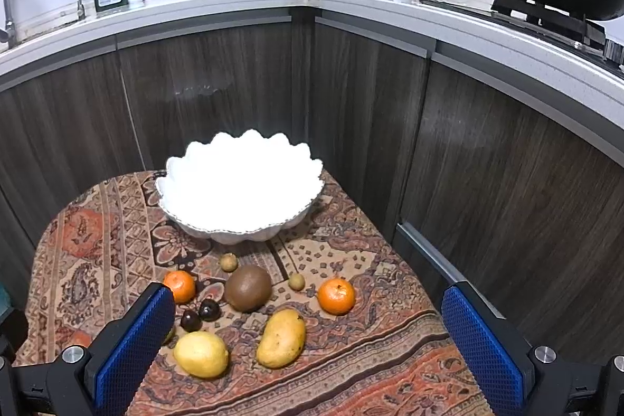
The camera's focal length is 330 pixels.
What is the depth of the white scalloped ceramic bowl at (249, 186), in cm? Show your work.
True size ≈ 27.1 cm
Edges: (160, 196), (320, 177)
Size in pixels = √((320 − 160)² + (196 − 177)²) = 161 px
Distance from the camera = focal length × true size / size in pixels = 330 × 27.1 / 161 = 55.5 cm
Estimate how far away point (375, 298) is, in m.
0.419
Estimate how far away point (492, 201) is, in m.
0.410
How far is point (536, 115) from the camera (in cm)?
30.9
